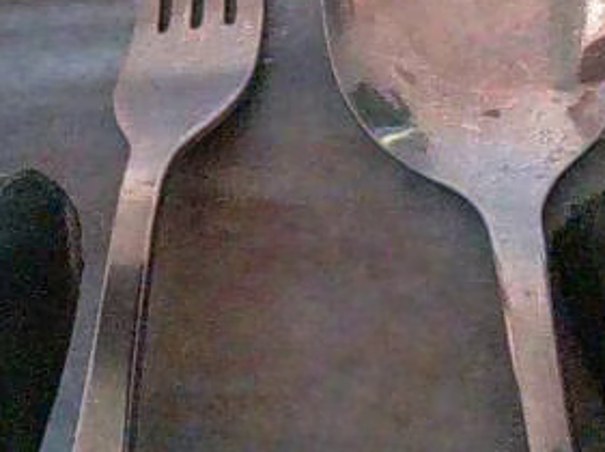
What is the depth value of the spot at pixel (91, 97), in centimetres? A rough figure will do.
About 14 cm.
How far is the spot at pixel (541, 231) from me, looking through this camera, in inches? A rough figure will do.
It's about 4 in away.
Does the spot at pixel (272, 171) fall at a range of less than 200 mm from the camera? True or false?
True
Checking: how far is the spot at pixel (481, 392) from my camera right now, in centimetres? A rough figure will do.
Close to 10 cm.
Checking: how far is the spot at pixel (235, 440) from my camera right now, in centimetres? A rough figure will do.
Roughly 11 cm.
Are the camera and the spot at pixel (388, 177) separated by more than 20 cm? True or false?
False
